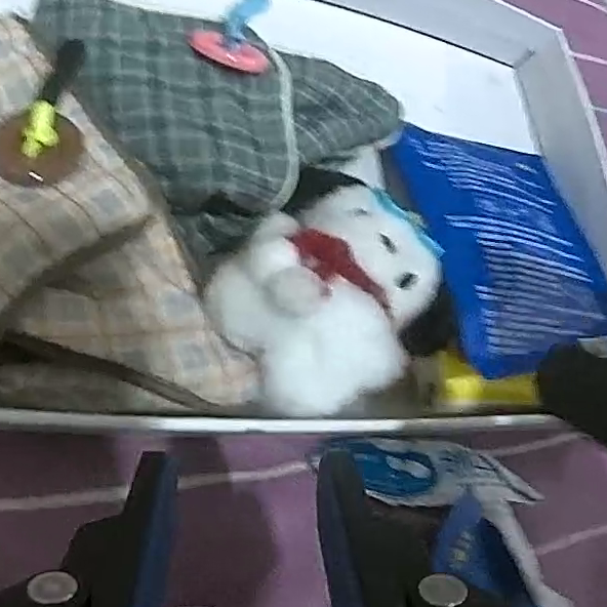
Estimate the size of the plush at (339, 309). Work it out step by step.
Actual span ≈ 5.7 cm
Opposite edges: (281, 212), (387, 387)
Span in pixels = sqrt((387 - 281)^2 + (387 - 212)^2) = 205 px
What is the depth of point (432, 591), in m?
0.08
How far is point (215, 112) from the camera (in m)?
0.17
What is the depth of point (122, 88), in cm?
16.4
